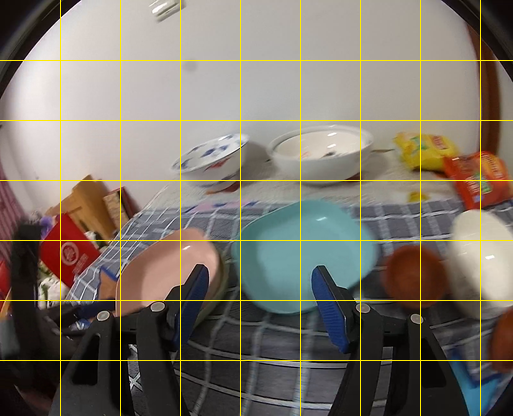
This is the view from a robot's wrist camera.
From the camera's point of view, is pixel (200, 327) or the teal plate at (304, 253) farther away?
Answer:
teal plate at (304, 253)
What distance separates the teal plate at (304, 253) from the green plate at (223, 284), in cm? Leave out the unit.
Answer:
10.0
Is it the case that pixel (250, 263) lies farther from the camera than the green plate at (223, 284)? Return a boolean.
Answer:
true
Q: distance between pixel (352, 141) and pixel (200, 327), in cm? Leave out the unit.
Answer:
40.5
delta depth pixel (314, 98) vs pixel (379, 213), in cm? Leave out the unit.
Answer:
13.5
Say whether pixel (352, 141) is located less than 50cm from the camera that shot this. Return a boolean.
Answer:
true
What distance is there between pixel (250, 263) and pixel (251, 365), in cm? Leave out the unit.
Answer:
11.7
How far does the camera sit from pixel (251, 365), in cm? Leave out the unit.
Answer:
13.6
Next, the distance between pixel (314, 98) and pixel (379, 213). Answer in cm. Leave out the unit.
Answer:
29.8
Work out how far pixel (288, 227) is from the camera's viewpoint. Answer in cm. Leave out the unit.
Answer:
25.9
